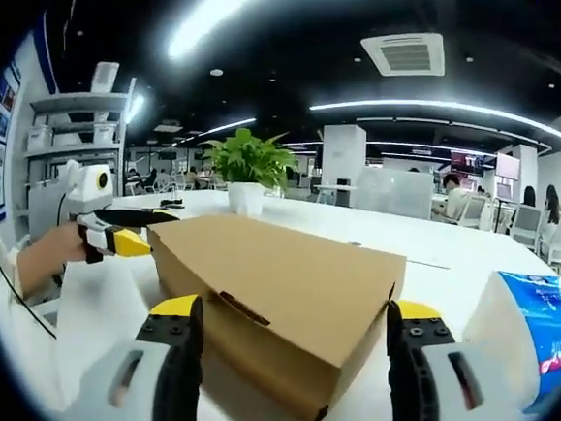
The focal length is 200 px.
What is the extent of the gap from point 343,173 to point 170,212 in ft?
16.77

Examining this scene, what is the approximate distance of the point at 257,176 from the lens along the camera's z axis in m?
0.72

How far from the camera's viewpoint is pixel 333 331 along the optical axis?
77 millimetres

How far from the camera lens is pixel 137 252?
0.18 metres

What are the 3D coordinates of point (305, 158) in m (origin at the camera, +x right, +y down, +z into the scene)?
(0.688, -1.426, 5.459)

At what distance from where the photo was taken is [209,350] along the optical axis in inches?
6.05

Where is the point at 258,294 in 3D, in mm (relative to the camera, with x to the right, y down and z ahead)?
(-13, 47, 106)

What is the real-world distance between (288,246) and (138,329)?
0.20 m

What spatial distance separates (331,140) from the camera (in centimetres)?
532.6

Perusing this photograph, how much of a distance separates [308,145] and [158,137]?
4281mm

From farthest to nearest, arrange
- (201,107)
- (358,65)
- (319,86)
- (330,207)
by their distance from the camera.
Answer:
(201,107), (319,86), (358,65), (330,207)

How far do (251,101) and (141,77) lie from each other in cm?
234.2

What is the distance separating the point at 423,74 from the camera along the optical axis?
5.665ft

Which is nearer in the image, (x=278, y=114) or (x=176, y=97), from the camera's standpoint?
(x=176, y=97)

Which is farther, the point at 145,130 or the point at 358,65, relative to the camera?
the point at 145,130

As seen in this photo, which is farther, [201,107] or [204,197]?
[201,107]

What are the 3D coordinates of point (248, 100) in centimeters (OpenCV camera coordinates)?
(-68.6, -229.5, 378.8)

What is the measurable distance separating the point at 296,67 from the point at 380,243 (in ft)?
9.85

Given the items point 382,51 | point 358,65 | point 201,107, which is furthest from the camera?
point 201,107

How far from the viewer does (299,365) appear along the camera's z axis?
7.1 cm

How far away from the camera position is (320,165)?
5466 mm

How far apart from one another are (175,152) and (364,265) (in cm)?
601.7

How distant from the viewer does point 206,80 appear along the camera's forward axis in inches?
113.50
